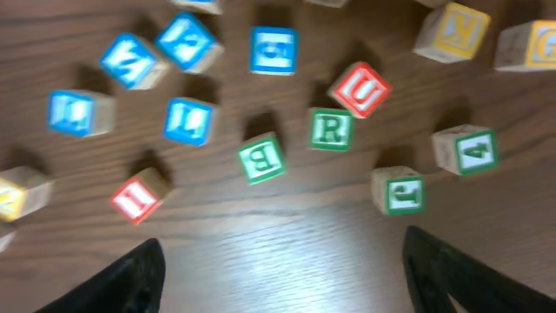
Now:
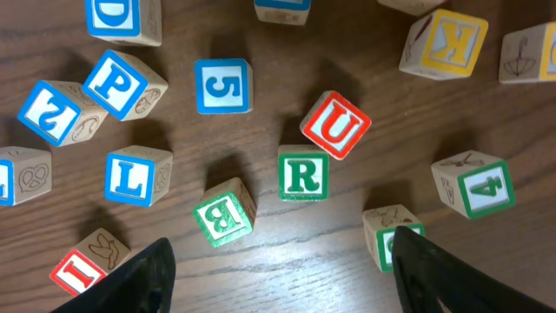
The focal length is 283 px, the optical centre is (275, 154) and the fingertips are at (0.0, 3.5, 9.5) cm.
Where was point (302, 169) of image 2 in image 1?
[330, 123]
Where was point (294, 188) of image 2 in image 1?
[321, 139]
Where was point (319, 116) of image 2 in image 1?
[348, 81]
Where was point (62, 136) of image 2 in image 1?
[132, 82]
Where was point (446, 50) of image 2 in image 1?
[455, 36]
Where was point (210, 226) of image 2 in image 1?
[251, 166]
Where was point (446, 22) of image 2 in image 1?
[456, 13]
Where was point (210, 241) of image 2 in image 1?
[248, 179]
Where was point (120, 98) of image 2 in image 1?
[188, 52]
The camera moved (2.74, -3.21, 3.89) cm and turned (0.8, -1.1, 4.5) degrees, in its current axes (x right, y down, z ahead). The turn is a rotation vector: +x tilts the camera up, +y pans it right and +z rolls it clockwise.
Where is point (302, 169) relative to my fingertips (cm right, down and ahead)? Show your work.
In image 1: (330, 123)
Lens distortion: small
Without the rotation = (330, 123) rotated by (-0.8, 1.1, -4.5) degrees = (333, 122)
Parallax in y = 122 - 169 = -47 px
Pixels from centre = 122 - 154 = -32 px
Depth = (focal length * move down - pixels from centre * move ahead) / parallax = (283 * (-3.21) - (-32) * 3.89) / (-47) = (-908.43 - (-124.48)) / (-47) = -783.95 / (-47) = 16.7 cm
Right of the camera = (x - centre x) * depth / focal length = (302 - 275) * 16.7 / 283 = 1.6 cm
Down from the camera = (y - centre y) * depth / focal length = (169 - 154) * 16.7 / 283 = 0.9 cm
From the fingertips = (right, down, depth) - fingertips = (1.6, 0.9, 16.7) - (0.0, 3.5, 9.5) = (1.6, -2.6, 7.2) cm
Would closing now pinch that exact spot? no
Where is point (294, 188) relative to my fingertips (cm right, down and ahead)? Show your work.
In image 1: (321, 139)
Lens distortion: small
Without the rotation = (321, 139) rotated by (-0.8, 1.1, -4.5) degrees = (325, 139)
Parallax in y = 139 - 188 = -49 px
Pixels from centre = 139 - 154 = -15 px
Depth = (focal length * move down - pixels from centre * move ahead) / parallax = (283 * (-3.21) - (-15) * 3.89) / (-49) = (-908.43 - (-58.35)) / (-49) = -850.08 / (-49) = 17.3 cm
Right of the camera = (x - centre x) * depth / focal length = (294 - 275) * 17.3 / 283 = 1.2 cm
Down from the camera = (y - centre y) * depth / focal length = (188 - 154) * 17.3 / 283 = 2.1 cm
From the fingertips = (right, down, depth) - fingertips = (1.2, 2.1, 17.3) - (0.0, 3.5, 9.5) = (1.2, -1.4, 7.8) cm
Would closing now pinch that exact spot? no
